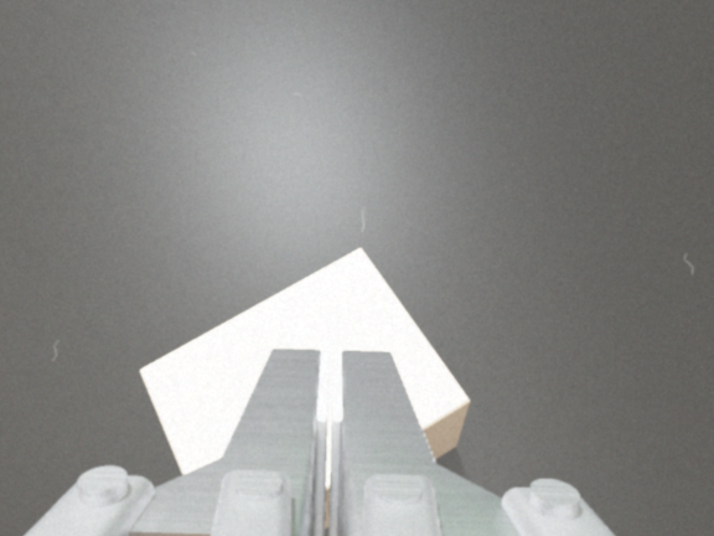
range to the spot at x=591, y=480 (m): 0.244
point-to-point distance the spot at x=591, y=480–the box near x=299, y=318 (m): 0.135
dist the spot at x=215, y=281 to the spot at x=557, y=432 (m): 0.173
depth to the box near x=299, y=318 (m): 0.214
the spot at x=315, y=71 camera distance (m): 0.367
more distant: the spot at x=81, y=163 or the spot at x=557, y=432: spot at x=81, y=163
the spot at x=315, y=71 distance from the spot at x=619, y=261 (m): 0.204
